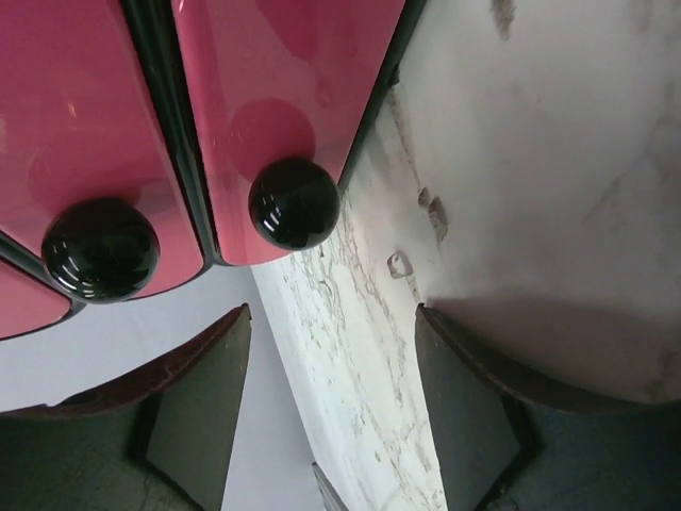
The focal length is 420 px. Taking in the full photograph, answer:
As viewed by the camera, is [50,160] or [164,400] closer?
[164,400]

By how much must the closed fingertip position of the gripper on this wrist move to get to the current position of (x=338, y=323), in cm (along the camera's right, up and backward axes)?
(0.2, -2.2, -11.9)

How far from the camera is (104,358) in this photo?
66.3 centimetres

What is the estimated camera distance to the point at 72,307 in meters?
0.176

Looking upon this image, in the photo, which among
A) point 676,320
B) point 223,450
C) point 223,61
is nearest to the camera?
point 676,320

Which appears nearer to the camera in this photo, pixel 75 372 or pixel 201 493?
pixel 201 493

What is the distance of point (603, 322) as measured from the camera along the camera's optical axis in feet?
0.262

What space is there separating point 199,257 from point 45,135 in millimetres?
96

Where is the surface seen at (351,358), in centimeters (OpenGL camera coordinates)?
(0.8, -6.5, -26.5)

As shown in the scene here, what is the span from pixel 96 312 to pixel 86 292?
64.3 cm

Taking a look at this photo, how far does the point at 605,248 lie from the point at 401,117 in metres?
0.071

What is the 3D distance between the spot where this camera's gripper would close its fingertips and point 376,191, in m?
0.049

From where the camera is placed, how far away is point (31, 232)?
0.119m

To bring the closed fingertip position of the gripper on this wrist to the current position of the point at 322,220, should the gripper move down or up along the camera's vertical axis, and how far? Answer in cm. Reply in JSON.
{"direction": "up", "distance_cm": 3.2}

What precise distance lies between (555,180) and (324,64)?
6.0 centimetres

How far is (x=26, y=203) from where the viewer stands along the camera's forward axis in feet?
0.354

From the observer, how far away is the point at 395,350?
0.190 meters

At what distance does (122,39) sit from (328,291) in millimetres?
206

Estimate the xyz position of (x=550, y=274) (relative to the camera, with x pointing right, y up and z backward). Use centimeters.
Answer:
(4.6, -0.4, -8.9)

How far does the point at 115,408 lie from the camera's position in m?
0.062

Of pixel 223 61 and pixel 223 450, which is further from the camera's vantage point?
pixel 223 450

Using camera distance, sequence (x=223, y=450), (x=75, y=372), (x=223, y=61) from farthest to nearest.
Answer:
(x=75, y=372) > (x=223, y=450) > (x=223, y=61)

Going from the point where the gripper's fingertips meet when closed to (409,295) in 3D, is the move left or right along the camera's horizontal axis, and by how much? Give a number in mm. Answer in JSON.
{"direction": "right", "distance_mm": 29}

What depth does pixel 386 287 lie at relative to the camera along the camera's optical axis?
17.7 cm

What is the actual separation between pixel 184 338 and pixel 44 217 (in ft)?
2.056

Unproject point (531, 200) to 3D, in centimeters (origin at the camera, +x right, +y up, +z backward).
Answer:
(4.1, 1.2, -8.8)

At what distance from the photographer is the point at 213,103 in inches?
3.93
